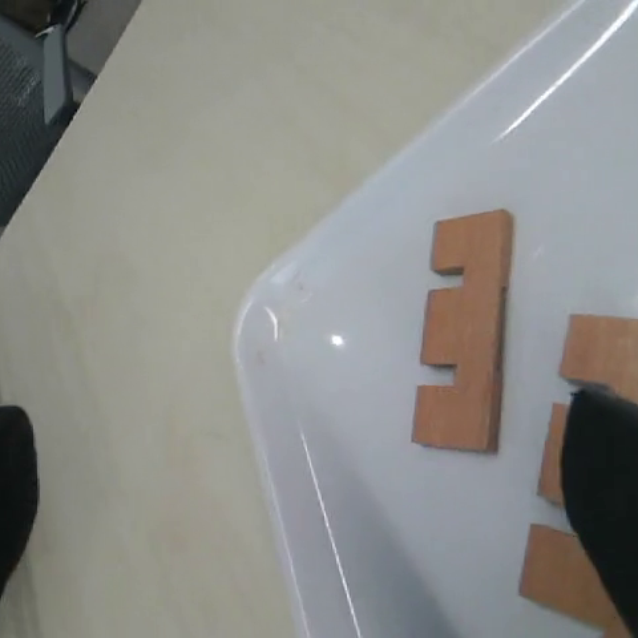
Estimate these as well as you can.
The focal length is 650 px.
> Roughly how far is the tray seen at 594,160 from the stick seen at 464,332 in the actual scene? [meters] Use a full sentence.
Measured point to point, the tray seen at 594,160 and the stick seen at 464,332 are 0.06 meters apart.
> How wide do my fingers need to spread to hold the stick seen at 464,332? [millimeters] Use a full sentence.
The breadth of the stick seen at 464,332 is about 25 millimeters.
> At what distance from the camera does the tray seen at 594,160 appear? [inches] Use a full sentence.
The camera sees the tray seen at 594,160 at a depth of 8 inches.
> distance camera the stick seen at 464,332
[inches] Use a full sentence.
The estimated depth of the stick seen at 464,332 from the camera is 8 inches.
